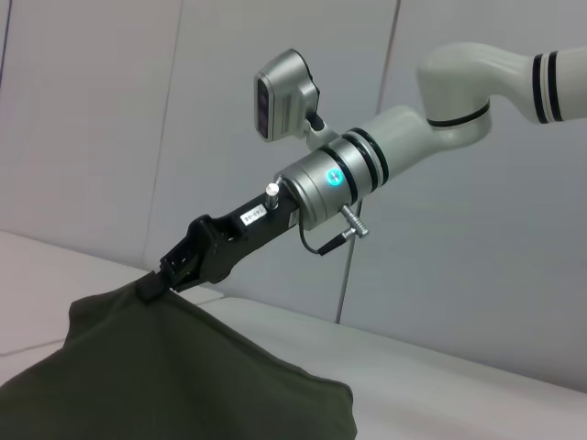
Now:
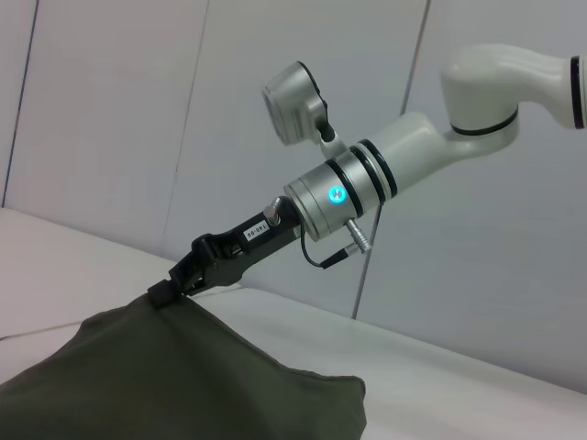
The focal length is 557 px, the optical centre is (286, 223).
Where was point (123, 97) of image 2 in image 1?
[96, 110]
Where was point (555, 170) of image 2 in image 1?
[528, 165]
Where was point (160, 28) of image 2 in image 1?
[131, 39]
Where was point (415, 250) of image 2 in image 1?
[396, 250]
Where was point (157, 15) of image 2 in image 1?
[127, 26]
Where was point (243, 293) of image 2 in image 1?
[226, 302]
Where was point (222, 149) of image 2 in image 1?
[199, 158]
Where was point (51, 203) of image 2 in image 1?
[28, 219]
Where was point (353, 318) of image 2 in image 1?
[337, 323]
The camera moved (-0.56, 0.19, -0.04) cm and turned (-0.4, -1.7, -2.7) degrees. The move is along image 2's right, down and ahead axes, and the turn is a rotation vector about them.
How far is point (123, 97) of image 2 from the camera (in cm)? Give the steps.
Match in image 1: (96, 110)
Lens distortion: small
Without the rotation = (96, 110) rotated by (0.4, 1.7, 2.7) degrees = (120, 99)
Shift in x = 120 − 123 = -3 px, too small to triangulate
Depth by eye ≈ 103.1 cm
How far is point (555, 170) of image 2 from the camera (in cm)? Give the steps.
Match in image 1: (528, 165)
Lens distortion: small
Without the rotation = (528, 165) rotated by (0.4, 1.7, 2.7) degrees = (551, 172)
Shift in x = 551 − 555 = -4 px, too small to triangulate
Depth by eye ≈ 75.3 cm
